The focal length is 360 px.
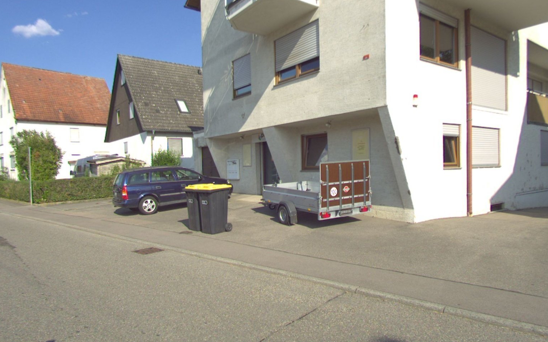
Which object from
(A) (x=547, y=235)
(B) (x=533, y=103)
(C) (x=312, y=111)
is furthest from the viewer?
(B) (x=533, y=103)

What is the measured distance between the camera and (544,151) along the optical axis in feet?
45.2

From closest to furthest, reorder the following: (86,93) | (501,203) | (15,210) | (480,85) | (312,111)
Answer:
1. (312,111)
2. (480,85)
3. (501,203)
4. (15,210)
5. (86,93)

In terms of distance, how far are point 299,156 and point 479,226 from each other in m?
5.46

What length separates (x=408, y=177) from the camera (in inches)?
329

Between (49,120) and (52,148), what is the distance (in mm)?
17302

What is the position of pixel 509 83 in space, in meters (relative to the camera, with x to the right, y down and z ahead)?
(7.56, -2.74, 11.76)

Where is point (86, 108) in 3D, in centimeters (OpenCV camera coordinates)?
(-2094, -679, 3919)

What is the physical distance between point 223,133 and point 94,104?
33.3 m

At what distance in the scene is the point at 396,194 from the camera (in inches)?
351

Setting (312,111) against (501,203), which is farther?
(501,203)

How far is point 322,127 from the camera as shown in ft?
35.5

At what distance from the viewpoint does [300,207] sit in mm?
8603

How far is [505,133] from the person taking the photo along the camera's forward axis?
1157 centimetres

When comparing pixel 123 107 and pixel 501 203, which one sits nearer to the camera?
pixel 501 203

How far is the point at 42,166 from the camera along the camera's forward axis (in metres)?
19.8

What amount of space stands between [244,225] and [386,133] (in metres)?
4.00

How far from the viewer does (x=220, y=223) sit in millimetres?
8047

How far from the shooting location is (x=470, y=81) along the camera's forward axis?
9974 millimetres

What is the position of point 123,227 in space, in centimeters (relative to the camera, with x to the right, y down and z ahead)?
(-406, 148, 945)

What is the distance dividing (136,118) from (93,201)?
27.2 ft

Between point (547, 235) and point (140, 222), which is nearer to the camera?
point (547, 235)

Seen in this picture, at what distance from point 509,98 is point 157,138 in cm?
1952
